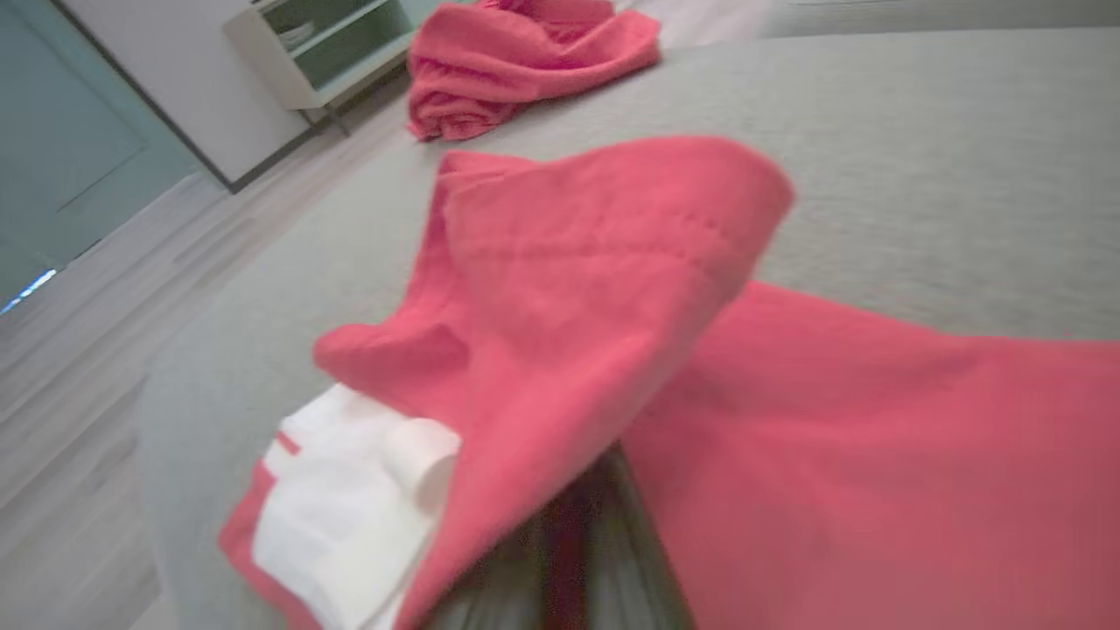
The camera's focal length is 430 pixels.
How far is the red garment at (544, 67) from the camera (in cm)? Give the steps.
True size ≈ 16.7 cm
Endpoints: (410, 72), (650, 64)
Size in the image = √((650 - 410)² + (72 - 64)²) = 240 px
Distance from the camera = focal length · true size / size in the image = 430 · 16.7 / 240 = 29.9 cm
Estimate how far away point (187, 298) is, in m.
1.341
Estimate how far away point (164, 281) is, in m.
1.515
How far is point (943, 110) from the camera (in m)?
0.159
